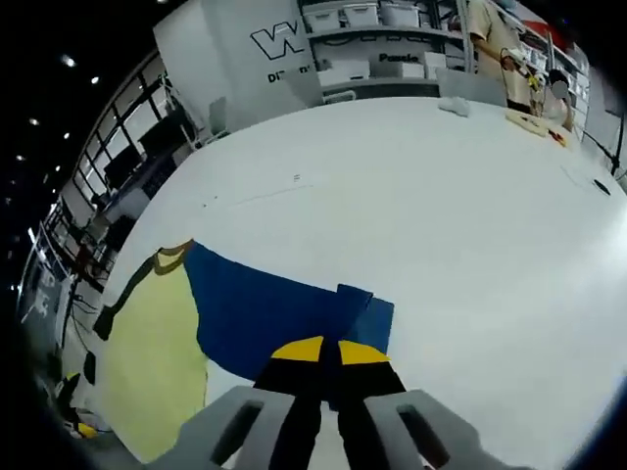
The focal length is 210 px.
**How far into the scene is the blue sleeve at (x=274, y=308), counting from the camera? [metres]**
0.214 m

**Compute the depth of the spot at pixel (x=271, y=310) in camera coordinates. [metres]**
0.213 m

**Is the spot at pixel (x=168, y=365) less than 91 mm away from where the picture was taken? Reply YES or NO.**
NO

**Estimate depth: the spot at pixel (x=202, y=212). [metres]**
0.394 m

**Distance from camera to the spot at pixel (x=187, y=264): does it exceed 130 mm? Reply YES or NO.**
YES

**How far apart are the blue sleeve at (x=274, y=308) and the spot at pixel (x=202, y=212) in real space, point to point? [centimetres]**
31.4 cm

